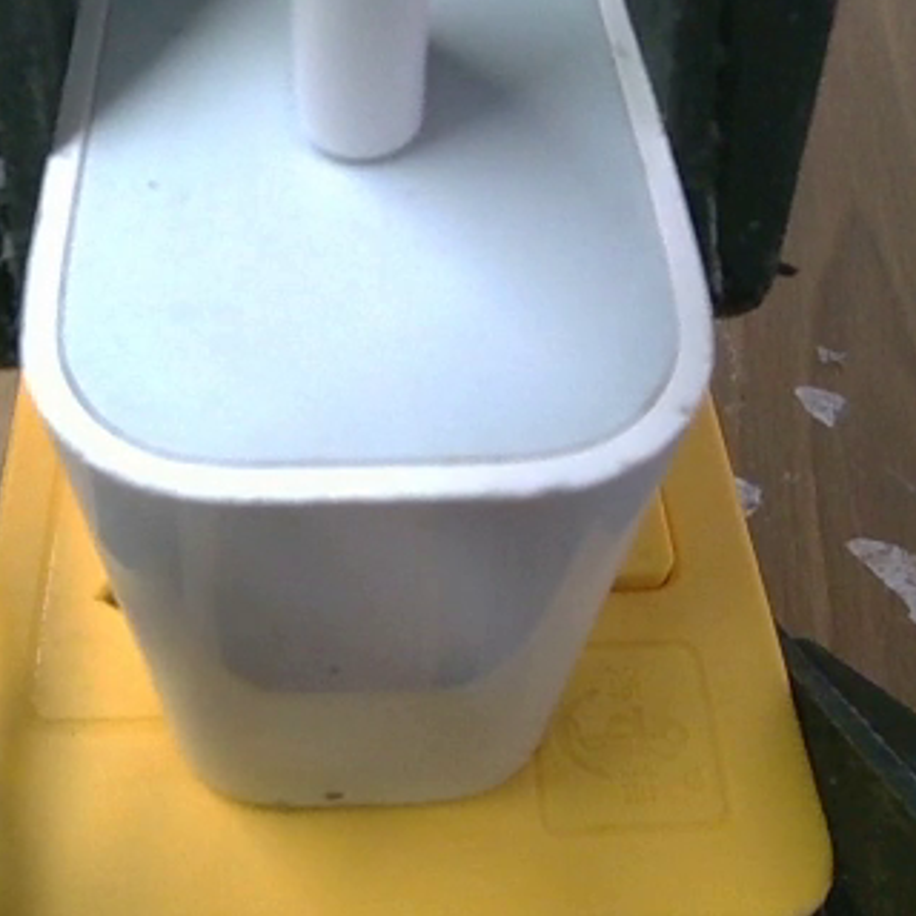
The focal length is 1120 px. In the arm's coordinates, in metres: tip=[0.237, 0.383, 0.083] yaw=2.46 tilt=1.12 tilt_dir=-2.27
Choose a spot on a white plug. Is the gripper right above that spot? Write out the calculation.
White plug: at (370, 299)
Where the gripper would land: (379, 715)
Gap right in the image ≈ -0.002 m
Gap up in the image ≈ -0.005 m (measured in the arm's xy plane; from this camera angle, the point appears above the landing spot)
Image right, in the arm's axes = (cos(yaw), sin(yaw)) = (cos(2.46), sin(2.46)) = (-0.777, 0.630)
Image up, in the arm's axes = (-sin(yaw), cos(yaw)) = (-0.630, -0.777)
Move = gap right × image right + gap up × image up = -0.002 × (-0.777, 0.630) + (-0.005) × (-0.630, -0.777) = (0.005, 0.003) m
Target = tip + move = (0.237, 0.383) + (0.005, 0.003) = (0.242, 0.386) m
Distance to move = √(0.005² + 0.003²) = 0.006 m
Lined up (within 0.02 m)? 0.006 < 0.02, so yes
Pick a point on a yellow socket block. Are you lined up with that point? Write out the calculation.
Yellow socket block: at (370, 814)
Where the gripper would land: (379, 715)
Gap right in the image ≈ -0.001 m
Gap up in the image ≈ -0.013 m
Image right, in the arm's axes = (cos(yaw), sin(yaw)) = (cos(2.46), sin(2.46)) = (-0.777, 0.630)
Image up, in the arm's axes = (-sin(yaw), cos(yaw)) = (-0.630, -0.777)
Move = gap right × image right + gap up × image up = -0.001 × (-0.777, 0.630) + (-0.013) × (-0.630, -0.777) = (0.009, 0.009) m
Target = tip + move = (0.237, 0.383) + (0.009, 0.009) = (0.246, 0.392) m
Distance to move = √(0.009² + 0.009²) = 0.013 m
Lined up (within 0.02 m)? 0.013 < 0.02, so yes
